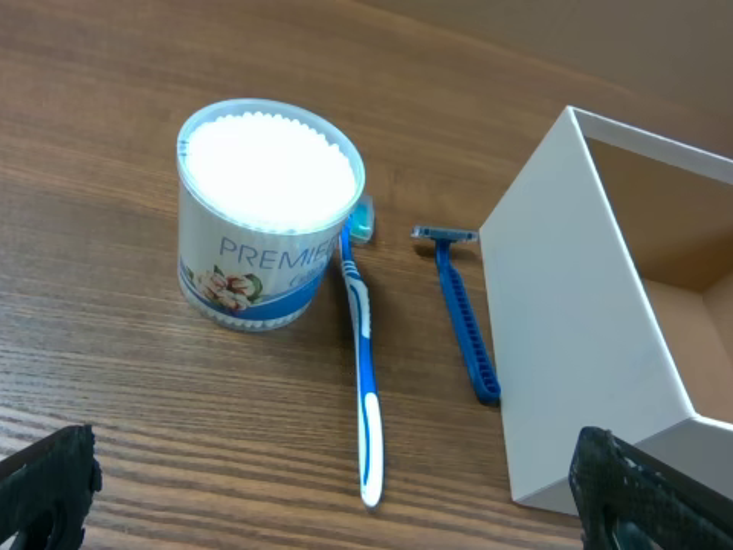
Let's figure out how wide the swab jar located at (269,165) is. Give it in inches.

Somewhere near 2.8 in.

